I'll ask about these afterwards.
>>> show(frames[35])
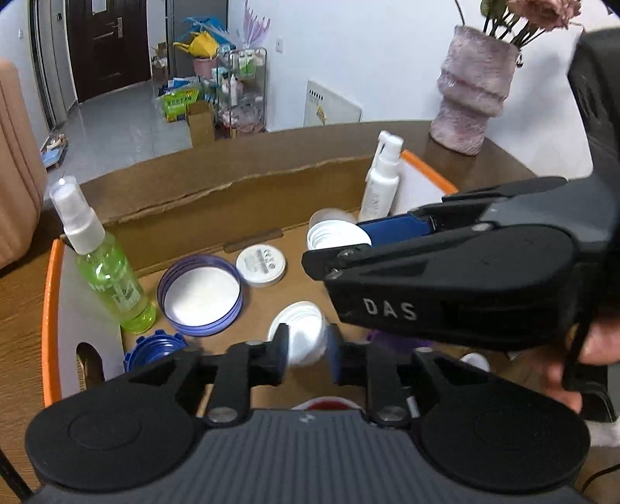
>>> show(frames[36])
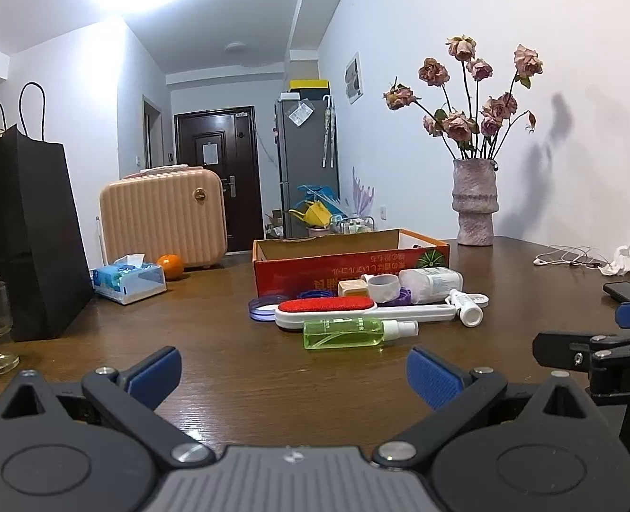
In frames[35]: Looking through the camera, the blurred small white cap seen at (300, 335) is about 6.0 inches away.
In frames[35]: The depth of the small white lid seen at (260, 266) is 9.2 inches.
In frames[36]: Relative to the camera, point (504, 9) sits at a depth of 31.4 inches.
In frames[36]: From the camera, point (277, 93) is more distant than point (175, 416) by 174.8 inches.
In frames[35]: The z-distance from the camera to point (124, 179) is 12.5 inches.
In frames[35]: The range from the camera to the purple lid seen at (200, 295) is 8.4 inches.
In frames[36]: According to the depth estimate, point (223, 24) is 118.6 inches from the camera.
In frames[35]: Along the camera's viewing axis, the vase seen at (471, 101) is 14.8 inches out.
